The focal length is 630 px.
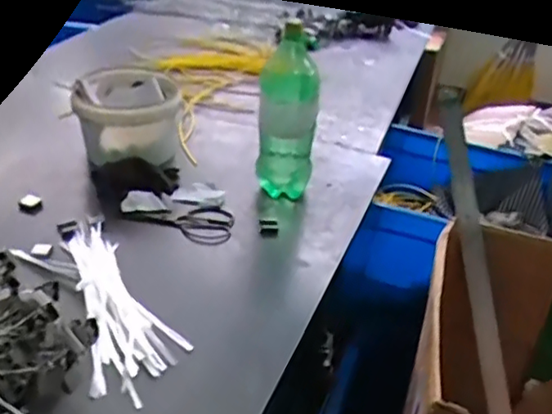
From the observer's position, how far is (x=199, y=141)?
3.870ft

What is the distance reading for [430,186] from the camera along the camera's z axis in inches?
50.94

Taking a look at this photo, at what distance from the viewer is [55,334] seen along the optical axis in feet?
2.234

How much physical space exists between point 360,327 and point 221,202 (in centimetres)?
37.5

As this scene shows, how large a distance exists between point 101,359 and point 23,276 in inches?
6.92

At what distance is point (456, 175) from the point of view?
40.81 inches

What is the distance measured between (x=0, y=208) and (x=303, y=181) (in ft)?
1.602

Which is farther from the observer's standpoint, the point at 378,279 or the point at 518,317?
the point at 378,279

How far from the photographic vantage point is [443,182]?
4.171 ft

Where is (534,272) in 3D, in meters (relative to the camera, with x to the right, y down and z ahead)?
(0.410, 0.104, 0.993)

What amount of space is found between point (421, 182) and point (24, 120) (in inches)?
33.43

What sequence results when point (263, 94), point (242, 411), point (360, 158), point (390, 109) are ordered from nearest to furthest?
point (242, 411) < point (263, 94) < point (360, 158) < point (390, 109)

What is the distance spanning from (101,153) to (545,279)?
0.756 m

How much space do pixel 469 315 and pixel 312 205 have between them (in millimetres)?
321

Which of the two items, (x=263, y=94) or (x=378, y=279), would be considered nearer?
(x=263, y=94)

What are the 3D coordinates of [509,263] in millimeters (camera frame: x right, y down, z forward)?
(377, 92, 1010)

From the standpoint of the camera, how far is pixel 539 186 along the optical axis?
4.054ft

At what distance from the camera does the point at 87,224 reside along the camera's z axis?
95.7 centimetres

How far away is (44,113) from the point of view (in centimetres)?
134.3

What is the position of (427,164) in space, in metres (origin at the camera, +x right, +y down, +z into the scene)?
(0.293, -0.083, 1.213)

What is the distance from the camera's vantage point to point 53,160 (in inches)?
46.07

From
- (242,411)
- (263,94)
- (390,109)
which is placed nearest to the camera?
(242,411)

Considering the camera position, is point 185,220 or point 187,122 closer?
point 185,220
